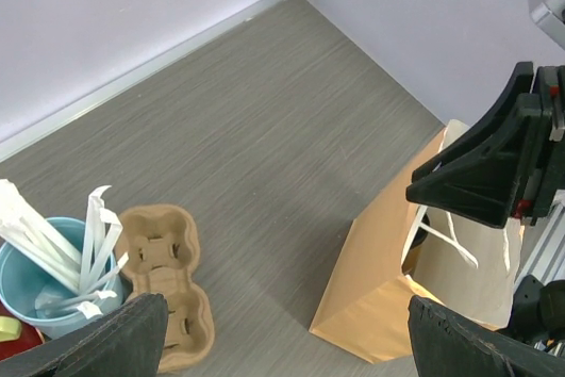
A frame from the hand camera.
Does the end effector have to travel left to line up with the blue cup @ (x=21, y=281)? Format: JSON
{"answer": true}
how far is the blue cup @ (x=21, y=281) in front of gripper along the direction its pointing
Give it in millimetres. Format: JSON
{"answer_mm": 168}
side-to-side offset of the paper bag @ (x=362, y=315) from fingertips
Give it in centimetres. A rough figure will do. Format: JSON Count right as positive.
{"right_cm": 8}
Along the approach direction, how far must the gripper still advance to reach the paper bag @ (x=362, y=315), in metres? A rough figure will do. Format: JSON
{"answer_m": 0.17}
